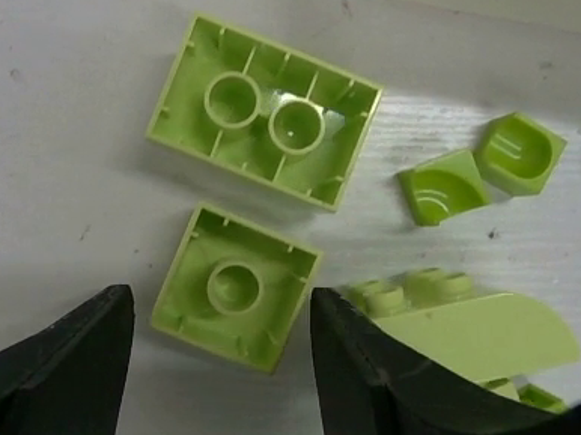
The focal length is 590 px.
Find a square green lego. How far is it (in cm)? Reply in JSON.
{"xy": [237, 286], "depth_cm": 15.1}
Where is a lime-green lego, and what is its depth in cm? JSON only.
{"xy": [250, 106], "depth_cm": 13.8}
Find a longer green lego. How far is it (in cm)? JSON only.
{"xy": [494, 336], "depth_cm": 12.9}
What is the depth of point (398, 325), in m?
0.128
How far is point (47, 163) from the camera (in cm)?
15.5
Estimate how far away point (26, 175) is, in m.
0.155
